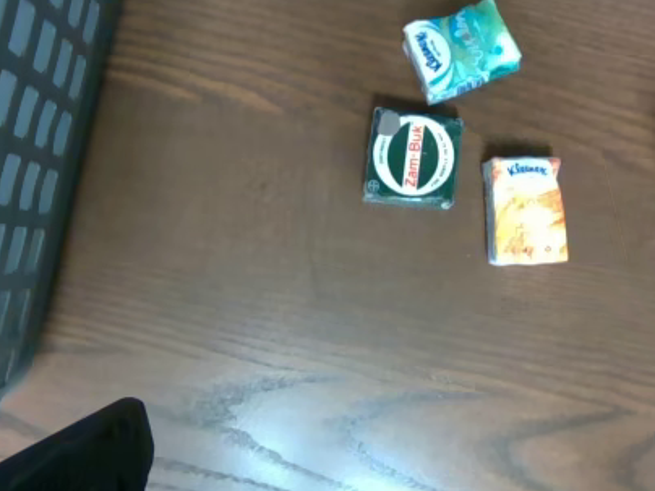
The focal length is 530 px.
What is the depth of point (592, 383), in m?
0.386
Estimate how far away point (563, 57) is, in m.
0.401
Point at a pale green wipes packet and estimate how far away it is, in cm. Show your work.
Location: (459, 47)
Edges: (415, 67), (506, 29)
Size in the image = sqrt((506 - 415)^2 + (67 - 29)^2) = 99 px
Actual size: about 6.8 cm
Depth = focal length * actual size / size in the image = 530 * 6.8 / 99 = 36.4 cm
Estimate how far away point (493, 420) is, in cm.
37.8
